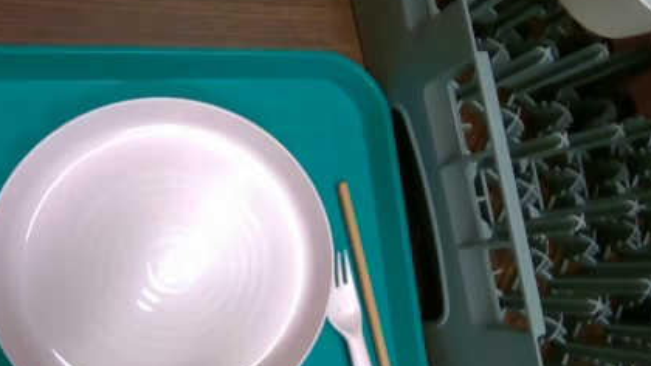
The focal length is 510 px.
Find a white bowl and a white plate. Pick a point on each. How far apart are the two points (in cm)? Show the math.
White bowl: at (625, 0), depth ≈ 27.2 cm
White plate: at (160, 253), depth ≈ 29.0 cm
Gap across the image ≈ 29.3 cm
Depth gap = 29.0 − 27.2 = 1.8 cm
Straight-line distance = √(gap across the image² + depth gap²) = √(29.3² + 1.8²) = 29.4 cm
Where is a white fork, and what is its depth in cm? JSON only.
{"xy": [343, 304], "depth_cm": 33.0}
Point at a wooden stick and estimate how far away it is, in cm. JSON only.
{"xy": [343, 186], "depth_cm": 33.8}
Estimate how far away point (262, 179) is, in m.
0.31
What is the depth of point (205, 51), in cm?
30.1
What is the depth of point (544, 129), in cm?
39.4
